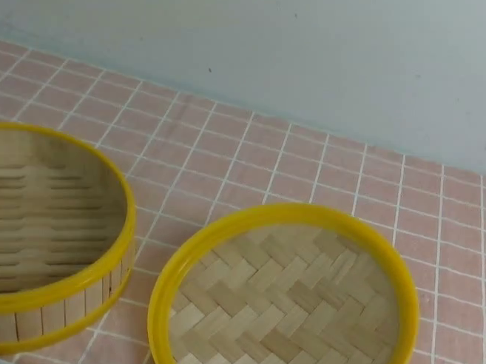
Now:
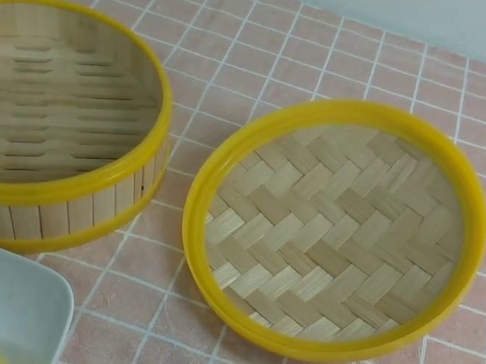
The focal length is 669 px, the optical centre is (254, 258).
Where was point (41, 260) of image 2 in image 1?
[17, 360]
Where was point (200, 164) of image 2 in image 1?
[163, 263]
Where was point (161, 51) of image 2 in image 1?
[126, 162]
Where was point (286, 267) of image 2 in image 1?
[243, 355]
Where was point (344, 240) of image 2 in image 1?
[295, 328]
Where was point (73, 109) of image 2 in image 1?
[46, 219]
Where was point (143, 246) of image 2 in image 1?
[112, 342]
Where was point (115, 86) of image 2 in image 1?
[84, 197]
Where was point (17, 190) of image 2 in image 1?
out of view
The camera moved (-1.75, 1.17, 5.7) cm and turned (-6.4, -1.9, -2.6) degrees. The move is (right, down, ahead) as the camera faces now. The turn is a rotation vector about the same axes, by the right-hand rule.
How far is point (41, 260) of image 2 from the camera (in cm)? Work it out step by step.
Match in image 1: (17, 360)
Lens distortion: small
With the camera's turn undone = (17, 360) rotated by (6.4, 1.9, 2.6) degrees = (41, 274)
Disparity in y = 274 − 260 = 14 px
Pixels from centre = 274 − 258 = 16 px
Depth = (focal length × move down − pixels from centre × move ahead) / disparity = (669 × 1.17 − 16 × 5.7) / 14 = (782.73 − 91.2) / 14 = 691.53 / 14 = 49.4 cm
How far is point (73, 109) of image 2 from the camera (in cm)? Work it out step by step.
Match in image 1: (46, 219)
Lens distortion: small
With the camera's turn undone = (46, 219) rotated by (6.4, 1.9, 2.6) degrees = (71, 135)
Disparity in y = 135 − 109 = 26 px
Pixels from centre = 135 − 258 = -123 px
Depth = (focal length × move down − pixels from centre × move ahead) / disparity = (669 × 1.17 − (-123) × 5.7) / 26 = (782.73 − (-701.1)) / 26 = 1483.83 / 26 = 57.1 cm
